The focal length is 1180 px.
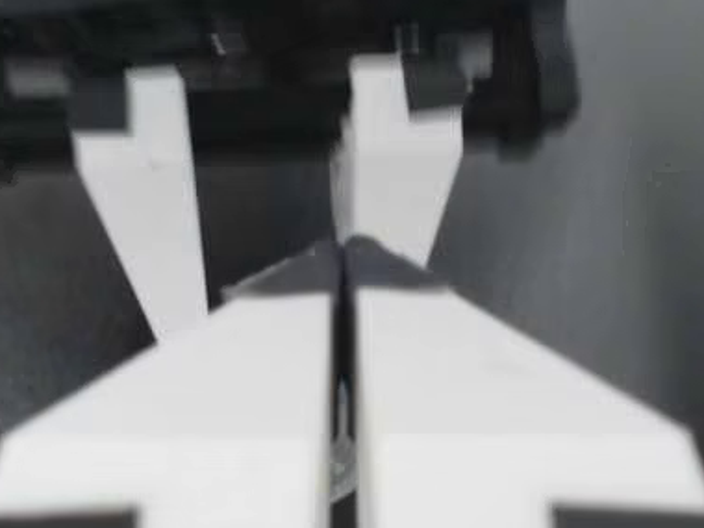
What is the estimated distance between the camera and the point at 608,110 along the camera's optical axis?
14.97 inches

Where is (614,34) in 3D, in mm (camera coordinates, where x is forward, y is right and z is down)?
(394, 87, -77)

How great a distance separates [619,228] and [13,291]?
182 mm

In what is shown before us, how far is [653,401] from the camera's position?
1.093 ft

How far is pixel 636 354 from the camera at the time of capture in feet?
1.113

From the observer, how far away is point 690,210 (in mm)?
364

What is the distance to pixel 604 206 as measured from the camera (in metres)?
0.363

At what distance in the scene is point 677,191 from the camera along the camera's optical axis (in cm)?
36.7

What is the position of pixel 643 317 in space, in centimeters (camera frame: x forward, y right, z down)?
(34.5, 8.5, 1.6)

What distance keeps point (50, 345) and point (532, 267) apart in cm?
14.2

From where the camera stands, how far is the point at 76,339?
336mm

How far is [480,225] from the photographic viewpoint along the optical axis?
35.8 centimetres

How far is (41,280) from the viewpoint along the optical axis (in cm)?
34.5

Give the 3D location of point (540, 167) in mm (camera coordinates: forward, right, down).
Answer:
(369, 59, -30)

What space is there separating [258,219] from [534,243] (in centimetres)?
8.3

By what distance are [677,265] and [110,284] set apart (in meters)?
0.168
